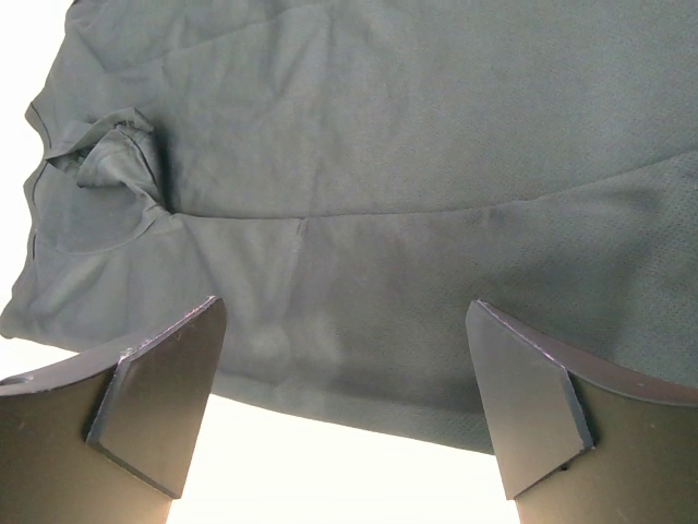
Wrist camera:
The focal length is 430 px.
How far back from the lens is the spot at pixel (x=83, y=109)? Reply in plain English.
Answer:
The spot at pixel (x=83, y=109) has a depth from the camera of 374 mm.
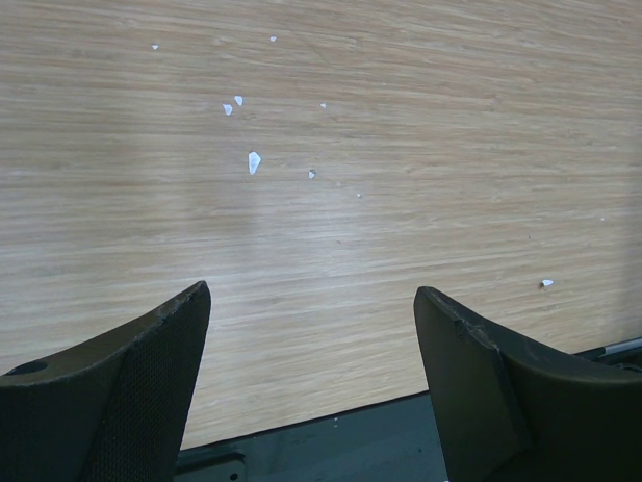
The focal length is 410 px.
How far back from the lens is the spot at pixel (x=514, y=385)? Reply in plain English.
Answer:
The spot at pixel (x=514, y=385) has a depth from the camera of 76 mm.
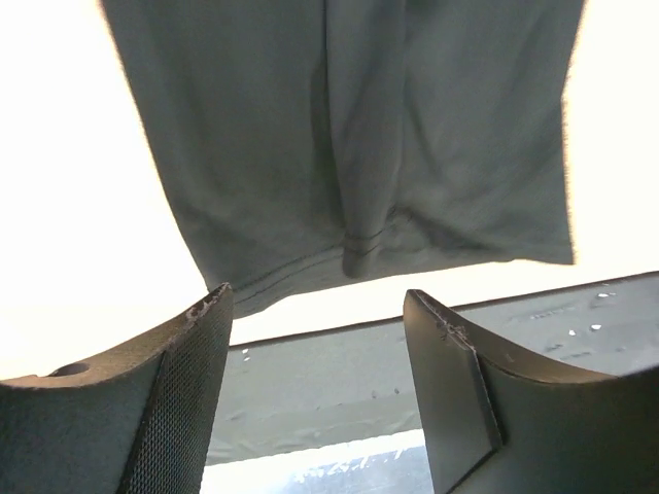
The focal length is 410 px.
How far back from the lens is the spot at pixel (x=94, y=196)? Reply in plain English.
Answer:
The spot at pixel (x=94, y=196) has a depth from the camera of 186 mm.
